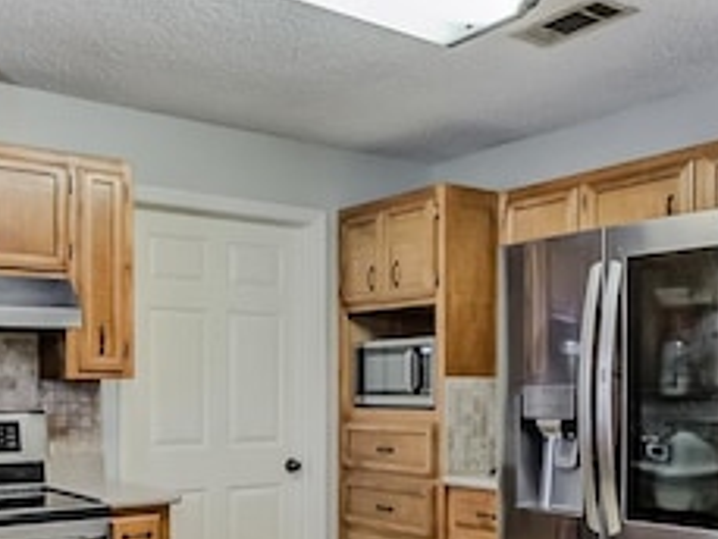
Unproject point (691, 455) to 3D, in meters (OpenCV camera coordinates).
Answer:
(1.02, 0.59, 3.02)

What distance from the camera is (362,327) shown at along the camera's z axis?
4636mm

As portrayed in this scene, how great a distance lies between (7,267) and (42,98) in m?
0.81

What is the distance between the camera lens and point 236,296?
4.34m

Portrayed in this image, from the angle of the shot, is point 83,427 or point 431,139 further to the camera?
point 431,139

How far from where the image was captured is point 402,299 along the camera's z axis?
4.28m

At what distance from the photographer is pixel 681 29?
3299mm

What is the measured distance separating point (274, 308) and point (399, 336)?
2.10 ft

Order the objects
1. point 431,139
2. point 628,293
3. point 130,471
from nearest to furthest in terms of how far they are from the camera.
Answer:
1. point 628,293
2. point 130,471
3. point 431,139

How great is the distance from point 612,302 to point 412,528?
143cm

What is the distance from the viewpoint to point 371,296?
4.44 meters

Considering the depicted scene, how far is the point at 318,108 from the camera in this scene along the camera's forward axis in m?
4.08

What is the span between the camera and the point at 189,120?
13.8 ft

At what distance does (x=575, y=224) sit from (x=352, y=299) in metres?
1.13

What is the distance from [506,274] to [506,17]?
3.72 feet

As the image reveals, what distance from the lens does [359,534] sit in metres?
4.36

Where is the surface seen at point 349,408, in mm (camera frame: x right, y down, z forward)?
(-55, 673, 4492)

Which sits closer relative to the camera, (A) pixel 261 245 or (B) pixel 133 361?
(B) pixel 133 361

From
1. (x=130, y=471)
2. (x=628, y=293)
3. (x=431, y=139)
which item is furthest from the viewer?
(x=431, y=139)

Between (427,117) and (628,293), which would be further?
(427,117)

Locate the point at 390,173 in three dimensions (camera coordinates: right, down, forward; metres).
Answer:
(0.14, -0.47, 4.99)

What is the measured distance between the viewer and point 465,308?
13.7 feet

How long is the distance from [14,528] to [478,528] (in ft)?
6.09
